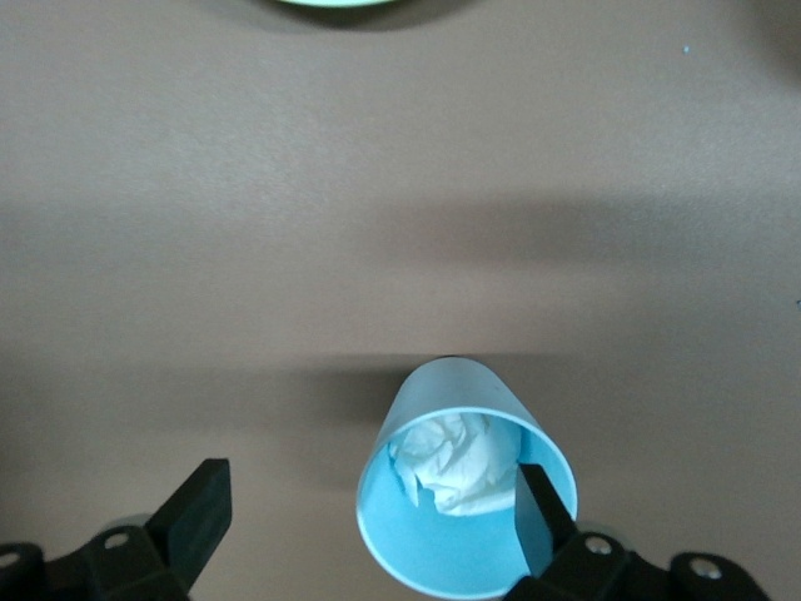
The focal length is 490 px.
Operator: How close are the fingertips to the cup @ [443, 556], distance-wise, in m? Tell me briefly.
Robot: Right now, the cup @ [443, 556] is 0.051m from the gripper tips.
